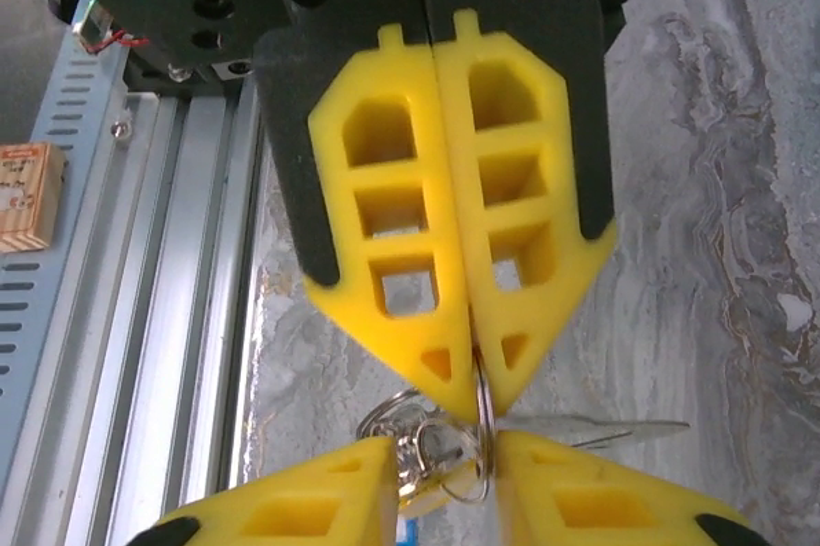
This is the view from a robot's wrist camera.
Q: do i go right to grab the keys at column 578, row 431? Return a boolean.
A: true
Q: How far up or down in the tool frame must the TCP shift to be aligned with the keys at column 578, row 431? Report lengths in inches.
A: down 4.5 in
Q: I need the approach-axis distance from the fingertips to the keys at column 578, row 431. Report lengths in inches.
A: 5.1 in
